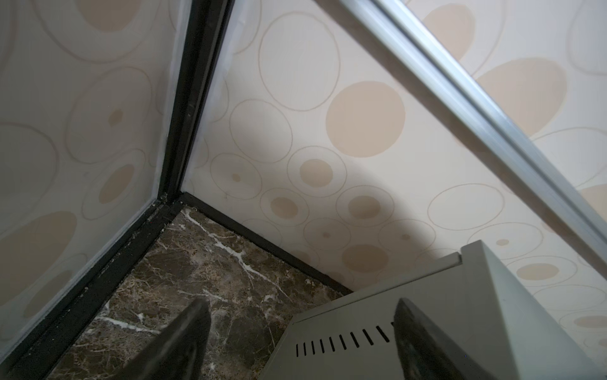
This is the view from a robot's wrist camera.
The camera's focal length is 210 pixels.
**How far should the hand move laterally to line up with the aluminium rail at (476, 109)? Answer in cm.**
My estimate is 19.4 cm to the right.

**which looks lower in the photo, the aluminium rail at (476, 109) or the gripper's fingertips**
The gripper's fingertips are lower in the photo.

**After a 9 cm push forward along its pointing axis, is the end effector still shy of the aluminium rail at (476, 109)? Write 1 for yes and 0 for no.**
1

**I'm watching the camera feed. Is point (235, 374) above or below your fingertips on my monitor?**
In the photo, point (235, 374) is below the fingertips.

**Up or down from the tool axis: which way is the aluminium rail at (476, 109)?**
The gripper should go up.

